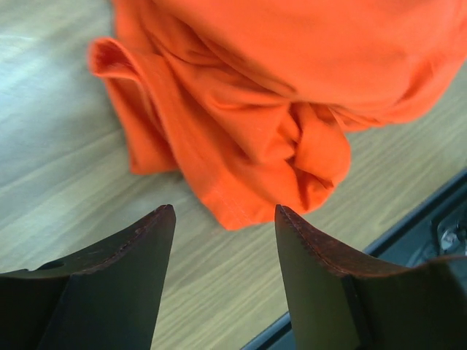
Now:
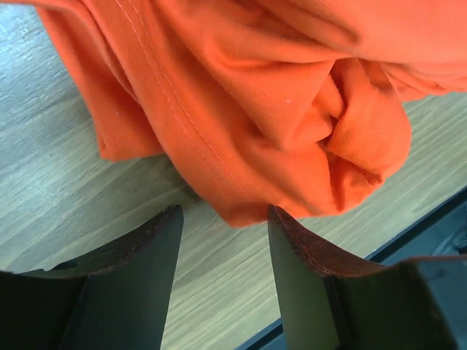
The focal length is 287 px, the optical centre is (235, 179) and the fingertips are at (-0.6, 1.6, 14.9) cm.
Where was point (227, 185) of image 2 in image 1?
[221, 193]
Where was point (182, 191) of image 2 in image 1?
[189, 200]
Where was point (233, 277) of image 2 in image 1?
[229, 279]
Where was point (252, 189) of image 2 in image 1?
[240, 197]
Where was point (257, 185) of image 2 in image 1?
[243, 194]
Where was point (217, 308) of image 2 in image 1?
[215, 309]
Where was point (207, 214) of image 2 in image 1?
[207, 219]
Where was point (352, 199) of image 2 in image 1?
[315, 201]
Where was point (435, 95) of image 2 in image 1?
[376, 126]
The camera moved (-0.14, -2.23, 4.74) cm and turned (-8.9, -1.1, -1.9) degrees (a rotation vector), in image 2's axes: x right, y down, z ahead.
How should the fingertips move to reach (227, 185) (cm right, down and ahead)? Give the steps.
In image 1: (221, 193)
Lens distortion: small
Corrected for the turn = (221, 193) rotated by (8.9, 1.1, 1.9) degrees = (227, 148)
Parallax in y = 148 - 185 = -37 px
Pixels from centre = 148 - 179 = -31 px
Depth = (focal length × move down - pixels from centre × move ahead) / parallax = (287 × (-2.23) - (-31) × 4.74) / (-37) = (-640.01 - (-146.94)) / (-37) = -493.07 / (-37) = 13.3 cm
Right of the camera = (x - centre x) × depth / focal length = (227 - 235) × 13.3 / 287 = -0.4 cm
Down from the camera = (y - centre y) × depth / focal length = (185 - 179) × 13.3 / 287 = 0.3 cm
Offset = (right, down, depth) - fingertips = (-0.4, 0.3, 13.3) - (-0.6, 1.6, 14.9) = (0.2, -1.3, -1.6) cm
Between the fingers? no
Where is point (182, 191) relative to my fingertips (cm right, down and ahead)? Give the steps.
In image 1: (189, 200)
Lens distortion: small
Corrected for the turn = (189, 200) rotated by (8.9, 1.1, 1.9) degrees = (195, 154)
Parallax in y = 154 - 191 = -37 px
Pixels from centre = 154 - 179 = -25 px
Depth = (focal length × move down - pixels from centre × move ahead) / parallax = (287 × (-2.23) - (-25) × 4.74) / (-37) = (-640.01 - (-118.5)) / (-37) = -521.51 / (-37) = 14.1 cm
Right of the camera = (x - centre x) × depth / focal length = (182 - 235) × 14.1 / 287 = -2.6 cm
Down from the camera = (y - centre y) × depth / focal length = (191 - 179) × 14.1 / 287 = 0.6 cm
Offset = (right, down, depth) - fingertips = (-2.6, 0.6, 14.1) - (-0.6, 1.6, 14.9) = (-2.0, -1.0, -0.8) cm
Between the fingers? maybe
